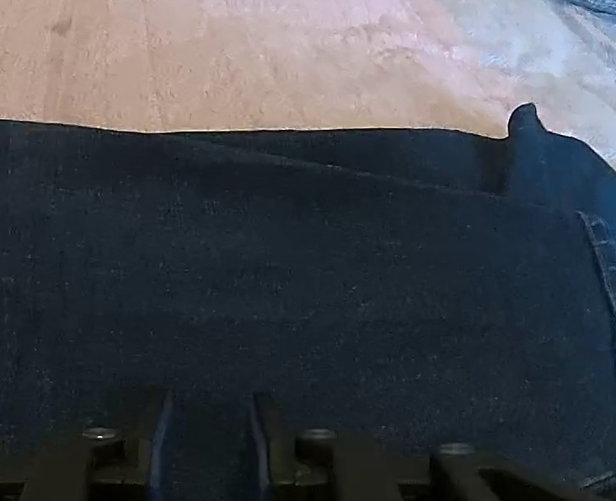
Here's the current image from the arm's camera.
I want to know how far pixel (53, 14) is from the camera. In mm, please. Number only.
355
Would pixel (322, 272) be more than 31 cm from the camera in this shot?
no
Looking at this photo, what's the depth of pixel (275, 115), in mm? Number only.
343
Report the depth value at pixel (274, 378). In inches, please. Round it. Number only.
7
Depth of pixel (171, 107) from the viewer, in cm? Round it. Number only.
32
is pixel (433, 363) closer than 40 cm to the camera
yes
